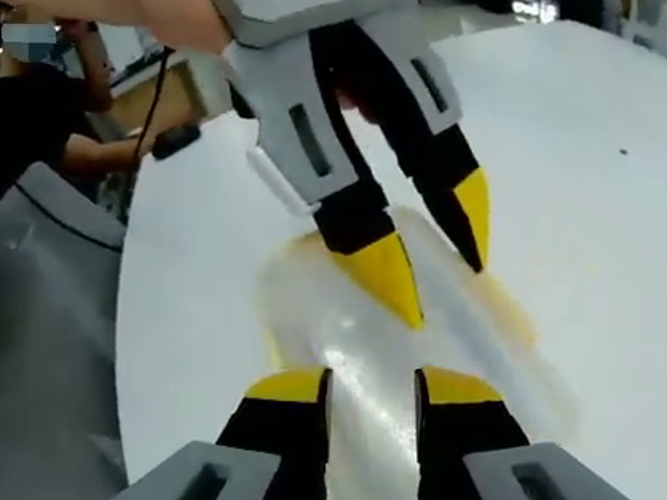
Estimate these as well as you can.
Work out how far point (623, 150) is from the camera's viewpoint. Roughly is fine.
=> Point (623, 150) sits about 27 cm away.
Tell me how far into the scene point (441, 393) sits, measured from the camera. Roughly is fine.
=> That's 9 cm.
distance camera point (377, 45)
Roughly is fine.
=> About 11 cm.
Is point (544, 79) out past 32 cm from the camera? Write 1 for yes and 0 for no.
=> 1
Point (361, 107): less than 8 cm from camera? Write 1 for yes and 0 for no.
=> 0
